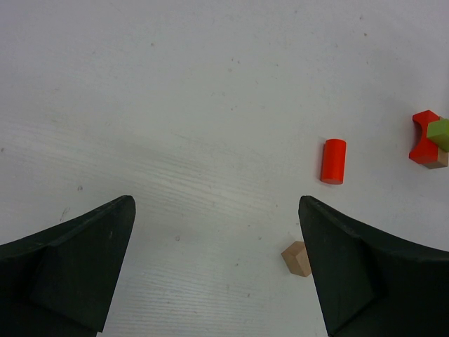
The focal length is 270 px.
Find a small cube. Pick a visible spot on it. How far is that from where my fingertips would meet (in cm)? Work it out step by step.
Where the fingertips would meet: at (213, 216), depth ≈ 14.8 cm
Small cube: at (295, 256), depth ≈ 26.3 cm
Ahead = object depth - fingertip depth = 26.3 - 14.8 = 11.5 cm
Right of the fingertips ≈ 7.3 cm
Down from the fingertips ≈ 5.8 cm
Total distance = sqrt(ahead^2 + right^2 + down^2) = sqrt(11.5^2 + 7.3^2 + 5.8^2) = 14.8 cm
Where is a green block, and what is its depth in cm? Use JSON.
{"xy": [437, 129], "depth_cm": 38.6}
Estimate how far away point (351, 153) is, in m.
0.355
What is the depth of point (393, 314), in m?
0.067
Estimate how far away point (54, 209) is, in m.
0.211
